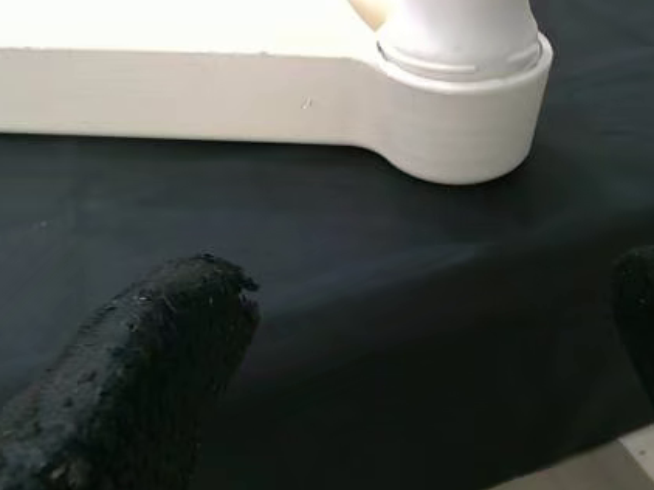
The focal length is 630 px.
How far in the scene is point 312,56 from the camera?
0.20 metres

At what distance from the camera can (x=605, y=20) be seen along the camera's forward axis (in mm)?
304

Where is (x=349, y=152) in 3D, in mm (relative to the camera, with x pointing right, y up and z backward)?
(8, 33, -226)

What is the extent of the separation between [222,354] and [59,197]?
0.504ft

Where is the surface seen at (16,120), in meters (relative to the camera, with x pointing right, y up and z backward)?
(-0.113, 0.046, -0.242)

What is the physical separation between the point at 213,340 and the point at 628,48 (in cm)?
26.8

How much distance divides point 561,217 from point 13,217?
0.576 feet

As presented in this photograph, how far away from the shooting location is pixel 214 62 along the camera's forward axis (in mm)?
211

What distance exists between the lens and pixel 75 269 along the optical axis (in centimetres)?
19.5

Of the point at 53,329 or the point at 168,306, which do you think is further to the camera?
the point at 53,329

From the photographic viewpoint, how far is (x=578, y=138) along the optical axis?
22.7 cm

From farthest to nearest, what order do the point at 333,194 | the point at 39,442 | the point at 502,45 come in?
the point at 333,194 > the point at 502,45 > the point at 39,442

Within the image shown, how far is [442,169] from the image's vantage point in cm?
20.0

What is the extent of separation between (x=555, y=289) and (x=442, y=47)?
80 millimetres

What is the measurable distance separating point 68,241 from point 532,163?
0.503 ft

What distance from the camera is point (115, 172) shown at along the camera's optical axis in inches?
9.00

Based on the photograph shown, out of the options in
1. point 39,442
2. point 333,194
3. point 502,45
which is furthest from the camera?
point 333,194

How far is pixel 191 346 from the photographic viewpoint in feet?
0.26

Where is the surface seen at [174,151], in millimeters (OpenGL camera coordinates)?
(-55, 34, -236)

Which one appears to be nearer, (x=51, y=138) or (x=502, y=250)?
(x=502, y=250)

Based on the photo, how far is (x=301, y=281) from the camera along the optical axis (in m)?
0.18

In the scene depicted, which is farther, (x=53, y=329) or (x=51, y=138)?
(x=51, y=138)
